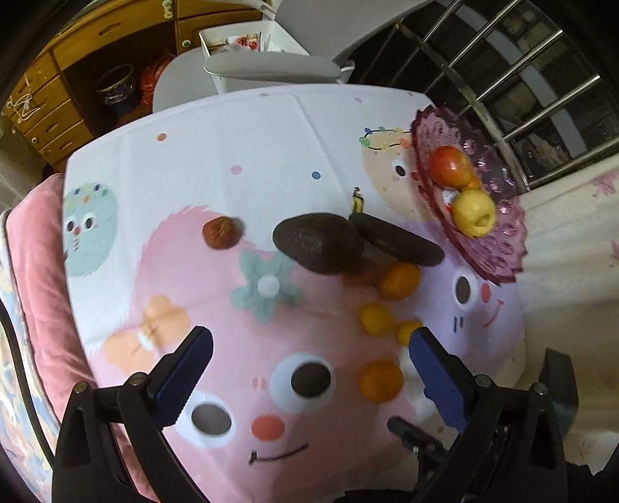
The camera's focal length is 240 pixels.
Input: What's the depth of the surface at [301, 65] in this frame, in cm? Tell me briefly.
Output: Measured from the camera, the surface at [301, 65] is 28.3 centimeters away.
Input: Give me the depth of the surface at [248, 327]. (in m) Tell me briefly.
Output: Measured from the camera, the surface at [248, 327] is 0.215 meters away.
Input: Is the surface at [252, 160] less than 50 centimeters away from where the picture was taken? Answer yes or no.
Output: yes
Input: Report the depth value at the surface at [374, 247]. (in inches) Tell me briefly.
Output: In this image, the depth of the surface at [374, 247] is roughly 10.4 inches.
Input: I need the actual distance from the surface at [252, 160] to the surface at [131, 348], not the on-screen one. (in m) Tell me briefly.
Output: The straight-line distance between the surface at [252, 160] and the surface at [131, 348] is 0.240 meters.
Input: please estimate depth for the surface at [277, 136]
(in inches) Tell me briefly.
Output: From the lens, the surface at [277, 136] is about 10.2 inches away.
